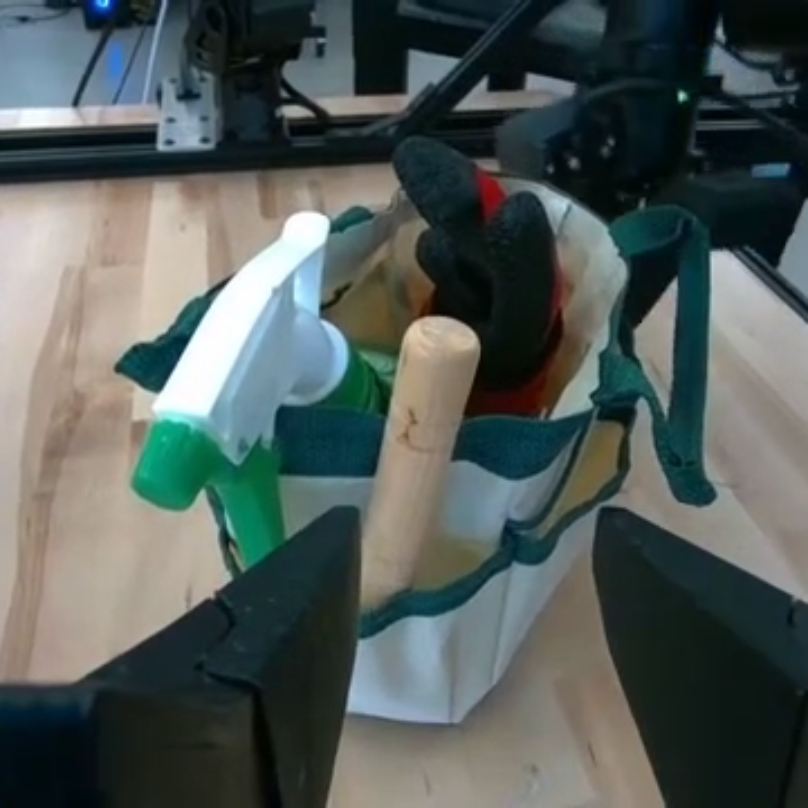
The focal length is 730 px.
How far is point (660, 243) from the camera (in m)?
0.28
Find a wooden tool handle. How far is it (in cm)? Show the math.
Pixel: (420, 438)
Edge pixels: (381, 459), (444, 473)
Size in pixels = sqrt((444 - 381)^2 + (473 - 459)^2) = 65 px
Physical size ≈ 1.7 cm
Distance = focal length * physical size / size in pixels = 730 * 1.7 / 65 = 19.1 cm
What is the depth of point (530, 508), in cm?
21.6
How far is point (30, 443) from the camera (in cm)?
38.9
